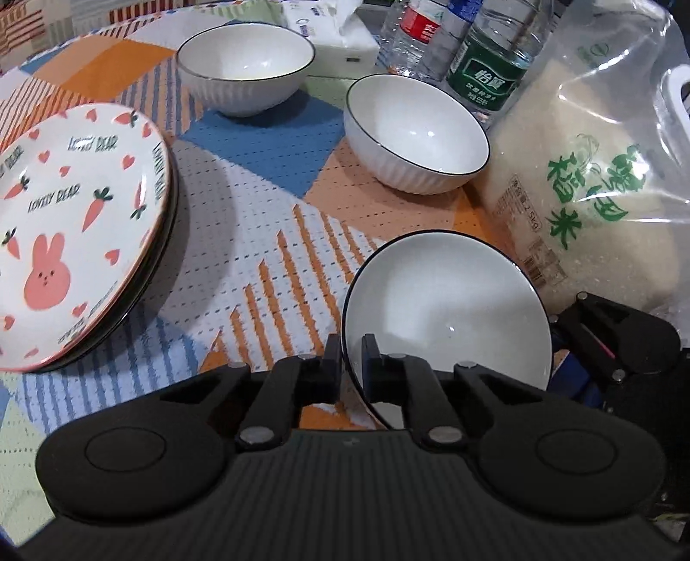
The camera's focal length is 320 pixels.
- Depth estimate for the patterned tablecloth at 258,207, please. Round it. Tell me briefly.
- Estimated at 0.22 m.
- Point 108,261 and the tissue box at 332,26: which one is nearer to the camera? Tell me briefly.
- Point 108,261 is the nearer one.
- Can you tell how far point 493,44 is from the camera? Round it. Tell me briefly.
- Estimated at 0.20 m.
